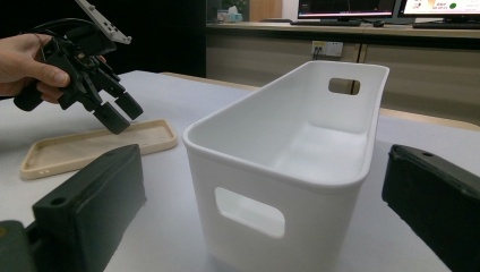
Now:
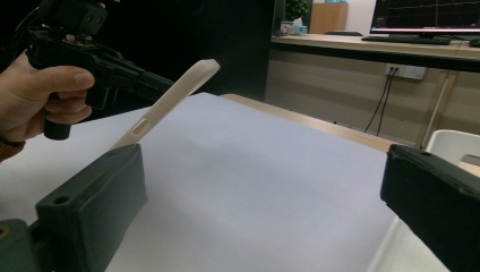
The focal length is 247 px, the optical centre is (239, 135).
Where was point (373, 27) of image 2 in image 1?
[299, 13]
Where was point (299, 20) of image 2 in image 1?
[234, 9]
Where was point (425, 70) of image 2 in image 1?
[342, 49]
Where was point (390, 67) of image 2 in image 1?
[314, 47]
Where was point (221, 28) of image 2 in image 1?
[155, 16]
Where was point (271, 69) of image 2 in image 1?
[211, 56]
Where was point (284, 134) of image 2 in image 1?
[209, 94]
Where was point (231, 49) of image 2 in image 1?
[168, 36]
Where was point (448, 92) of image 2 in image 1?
hidden
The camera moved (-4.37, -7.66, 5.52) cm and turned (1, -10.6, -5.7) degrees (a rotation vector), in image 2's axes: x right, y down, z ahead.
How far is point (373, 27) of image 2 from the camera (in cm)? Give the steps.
Same point in image 1: (299, 13)
Lens distortion: small
Without the rotation = (299, 13) rotated by (-1, 10.6, 5.7) degrees = (362, 19)
Disparity in x = 362 - 373 = -11 px
Pixels from centre = 362 - 239 = 123 px
Depth = (focal length * move right - pixels from centre * move ahead) / disparity = (247 * (-4.37) - 123 * 5.52) / (-11) = (-1079.39 - 678.96) / (-11) = -1758.35 / (-11) = 159.8 cm
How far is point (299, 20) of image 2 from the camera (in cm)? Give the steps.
Same point in image 1: (234, 9)
Lens distortion: small
Without the rotation = (234, 9) rotated by (-1, 10.6, 5.7) degrees = (292, 15)
Disparity in x = 292 - 299 = -7 px, too small to triangulate
Depth: about 182.4 cm
